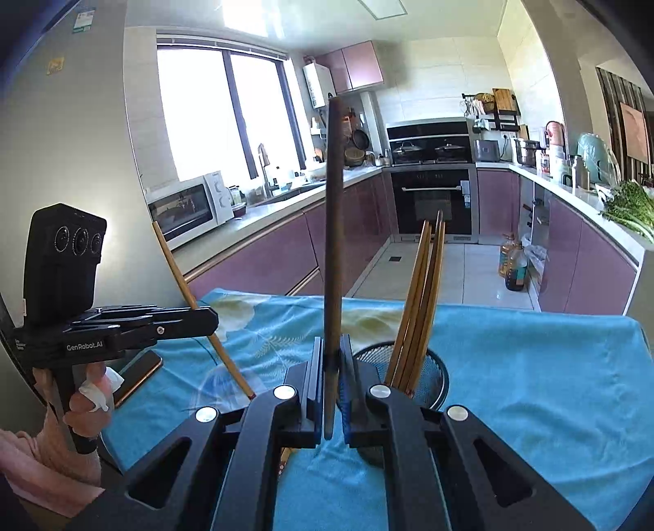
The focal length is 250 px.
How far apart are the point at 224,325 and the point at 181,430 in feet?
1.47

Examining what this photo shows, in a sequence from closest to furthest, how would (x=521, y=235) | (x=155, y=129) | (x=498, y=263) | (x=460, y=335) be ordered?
1. (x=460, y=335)
2. (x=155, y=129)
3. (x=521, y=235)
4. (x=498, y=263)

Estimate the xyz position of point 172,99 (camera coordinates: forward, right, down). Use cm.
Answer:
(103.3, -99.3, -116.0)

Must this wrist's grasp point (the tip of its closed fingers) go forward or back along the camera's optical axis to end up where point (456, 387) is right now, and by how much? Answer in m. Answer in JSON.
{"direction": "forward", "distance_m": 0.116}

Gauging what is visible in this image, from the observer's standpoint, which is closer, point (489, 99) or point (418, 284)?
point (418, 284)

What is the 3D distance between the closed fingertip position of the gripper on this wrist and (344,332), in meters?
0.25

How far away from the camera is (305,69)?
1871 mm

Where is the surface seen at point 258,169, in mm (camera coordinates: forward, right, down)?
(1801, -557, -900)

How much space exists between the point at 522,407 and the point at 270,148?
2.32m

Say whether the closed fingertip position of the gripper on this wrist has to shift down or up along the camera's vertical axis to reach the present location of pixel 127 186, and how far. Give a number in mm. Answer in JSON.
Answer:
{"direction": "up", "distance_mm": 270}

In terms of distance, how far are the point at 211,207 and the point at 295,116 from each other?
176.3 centimetres

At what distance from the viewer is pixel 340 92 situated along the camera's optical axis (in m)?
2.18

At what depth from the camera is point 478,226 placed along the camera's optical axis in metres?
2.04

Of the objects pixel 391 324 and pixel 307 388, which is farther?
pixel 391 324

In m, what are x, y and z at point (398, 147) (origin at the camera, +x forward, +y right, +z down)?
(2.276, 0.727, -1.410)

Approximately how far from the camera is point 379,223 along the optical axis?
229.8cm

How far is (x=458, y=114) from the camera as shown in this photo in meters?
1.96

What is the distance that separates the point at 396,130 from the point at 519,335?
2729 millimetres

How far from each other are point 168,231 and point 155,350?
1.895 feet

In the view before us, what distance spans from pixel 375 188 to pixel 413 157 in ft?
1.82

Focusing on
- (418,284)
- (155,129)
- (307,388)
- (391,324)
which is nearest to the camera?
(307,388)

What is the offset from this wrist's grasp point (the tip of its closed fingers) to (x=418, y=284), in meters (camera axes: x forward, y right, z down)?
(0.071, 0.073, -0.035)

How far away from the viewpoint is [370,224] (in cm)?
208.2

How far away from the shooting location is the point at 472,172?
5.956ft

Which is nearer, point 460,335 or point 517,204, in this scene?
point 460,335

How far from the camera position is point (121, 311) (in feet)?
0.49

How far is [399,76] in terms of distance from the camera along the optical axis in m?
2.00
